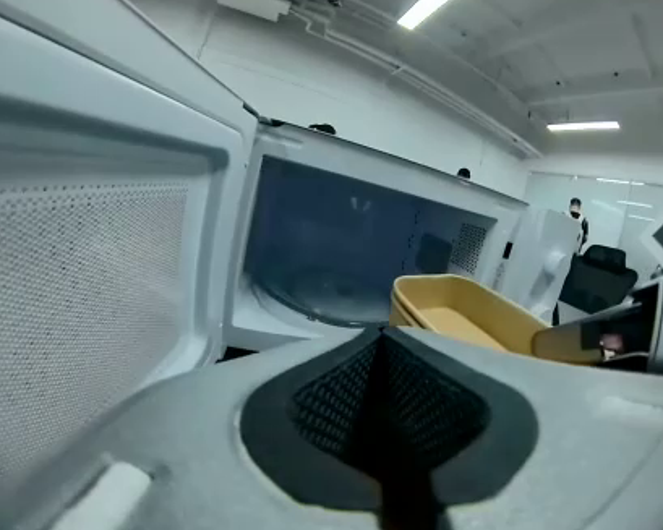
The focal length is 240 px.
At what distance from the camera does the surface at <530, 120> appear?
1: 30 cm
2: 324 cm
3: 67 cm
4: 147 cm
2
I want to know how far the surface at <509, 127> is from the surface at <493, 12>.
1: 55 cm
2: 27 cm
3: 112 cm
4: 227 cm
4
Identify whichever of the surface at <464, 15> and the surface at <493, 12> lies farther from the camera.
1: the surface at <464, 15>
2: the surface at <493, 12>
1
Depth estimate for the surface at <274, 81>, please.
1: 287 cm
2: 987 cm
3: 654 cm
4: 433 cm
1
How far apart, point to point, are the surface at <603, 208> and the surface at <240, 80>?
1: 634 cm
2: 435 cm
1
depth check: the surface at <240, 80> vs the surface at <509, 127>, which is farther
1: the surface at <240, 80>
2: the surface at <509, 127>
2
